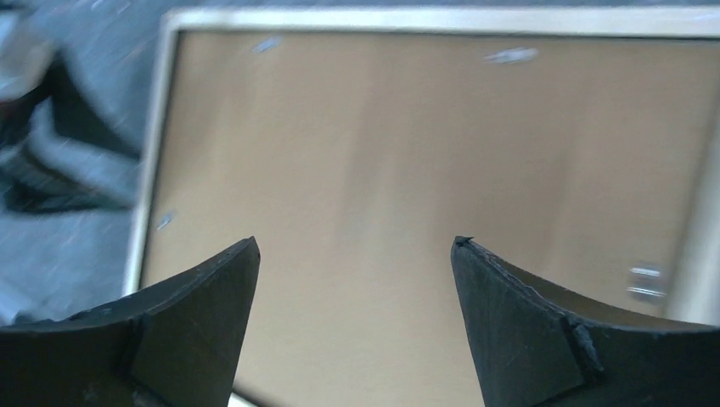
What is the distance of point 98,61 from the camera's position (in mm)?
418

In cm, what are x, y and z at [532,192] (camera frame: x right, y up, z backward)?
(11.1, 0.8, -23.2)

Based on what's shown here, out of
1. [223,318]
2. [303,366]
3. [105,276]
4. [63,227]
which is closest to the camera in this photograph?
[223,318]

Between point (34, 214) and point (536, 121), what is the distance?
0.387 meters

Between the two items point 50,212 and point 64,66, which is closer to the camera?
point 64,66

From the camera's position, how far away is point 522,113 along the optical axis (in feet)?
0.768

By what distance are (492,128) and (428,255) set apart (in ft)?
0.316

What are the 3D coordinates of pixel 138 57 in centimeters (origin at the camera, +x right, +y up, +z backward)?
(-23.5, 15.8, -39.0)

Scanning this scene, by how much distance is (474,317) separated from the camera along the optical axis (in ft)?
0.399

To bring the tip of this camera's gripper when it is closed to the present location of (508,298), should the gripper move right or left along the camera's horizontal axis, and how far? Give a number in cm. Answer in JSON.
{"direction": "right", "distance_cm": 4.0}

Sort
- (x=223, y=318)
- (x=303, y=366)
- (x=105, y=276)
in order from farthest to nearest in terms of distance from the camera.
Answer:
(x=105, y=276) > (x=303, y=366) > (x=223, y=318)

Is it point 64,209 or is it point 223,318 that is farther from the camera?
point 64,209

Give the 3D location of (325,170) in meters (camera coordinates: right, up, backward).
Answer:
(-0.026, 0.028, -0.293)

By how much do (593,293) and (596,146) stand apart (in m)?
0.088

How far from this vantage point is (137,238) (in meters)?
0.386

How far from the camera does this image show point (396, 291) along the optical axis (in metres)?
0.268

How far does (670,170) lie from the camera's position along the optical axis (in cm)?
20.3

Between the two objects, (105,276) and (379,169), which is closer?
(379,169)

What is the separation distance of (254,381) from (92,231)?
0.268 metres

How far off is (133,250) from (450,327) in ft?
1.091

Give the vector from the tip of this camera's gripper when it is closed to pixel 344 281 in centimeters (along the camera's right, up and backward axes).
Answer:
(-0.9, -4.3, -13.6)

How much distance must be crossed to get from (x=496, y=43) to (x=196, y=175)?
28.2 centimetres

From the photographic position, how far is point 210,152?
13.61 inches

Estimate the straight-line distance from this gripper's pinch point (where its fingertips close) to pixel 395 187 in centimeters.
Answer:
12.7

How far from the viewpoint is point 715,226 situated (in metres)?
0.195

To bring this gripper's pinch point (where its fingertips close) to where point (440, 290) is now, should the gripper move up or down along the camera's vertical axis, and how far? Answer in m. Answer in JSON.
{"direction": "down", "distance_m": 0.043}

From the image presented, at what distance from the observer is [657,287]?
0.673ft
